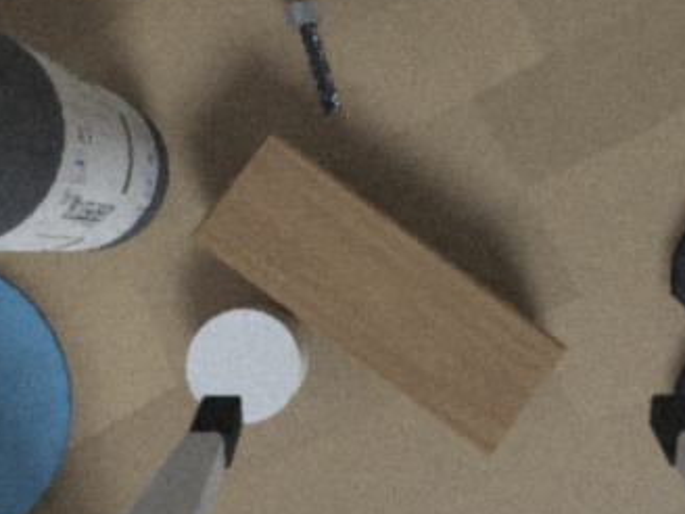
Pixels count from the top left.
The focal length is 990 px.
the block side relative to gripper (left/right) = left
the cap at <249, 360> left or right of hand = left
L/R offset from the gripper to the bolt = left 0.033m
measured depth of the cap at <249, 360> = 0.279m
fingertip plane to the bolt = 0.134m
